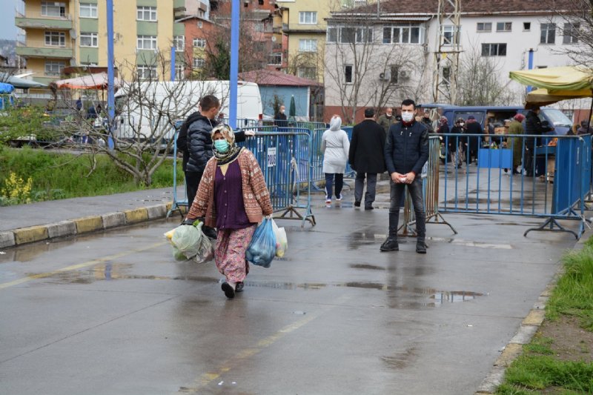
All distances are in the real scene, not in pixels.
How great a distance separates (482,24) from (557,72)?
189ft

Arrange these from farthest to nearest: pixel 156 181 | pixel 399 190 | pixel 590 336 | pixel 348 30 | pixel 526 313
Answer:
pixel 348 30 > pixel 156 181 > pixel 399 190 > pixel 526 313 > pixel 590 336

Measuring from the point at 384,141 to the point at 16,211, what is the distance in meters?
7.05

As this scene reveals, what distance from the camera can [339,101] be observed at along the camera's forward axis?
7181 centimetres

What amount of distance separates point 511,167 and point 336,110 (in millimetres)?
57236

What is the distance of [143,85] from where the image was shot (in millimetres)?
28828

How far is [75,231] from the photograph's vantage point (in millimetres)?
12875

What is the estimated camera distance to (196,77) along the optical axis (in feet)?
115

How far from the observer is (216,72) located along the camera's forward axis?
44.9 m

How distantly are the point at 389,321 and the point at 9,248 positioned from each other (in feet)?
19.6

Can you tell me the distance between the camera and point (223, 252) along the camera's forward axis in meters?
8.73

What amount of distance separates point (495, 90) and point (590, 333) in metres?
57.4

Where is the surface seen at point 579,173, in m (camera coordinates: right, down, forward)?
(4.33, -0.37, 13.52)

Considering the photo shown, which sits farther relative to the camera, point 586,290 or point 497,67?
point 497,67

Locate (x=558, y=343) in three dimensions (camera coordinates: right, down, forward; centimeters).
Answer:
(192, 107, 646)

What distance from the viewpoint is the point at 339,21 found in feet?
209

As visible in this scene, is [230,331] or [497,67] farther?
[497,67]

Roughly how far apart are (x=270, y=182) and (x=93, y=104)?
782 centimetres

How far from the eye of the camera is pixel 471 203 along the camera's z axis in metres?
16.9

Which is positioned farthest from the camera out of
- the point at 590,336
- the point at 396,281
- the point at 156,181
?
the point at 156,181

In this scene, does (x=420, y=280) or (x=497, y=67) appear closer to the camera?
(x=420, y=280)

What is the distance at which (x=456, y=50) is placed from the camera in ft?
141

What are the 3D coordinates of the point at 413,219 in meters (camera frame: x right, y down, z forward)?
(1.79, 0.34, 13.44)
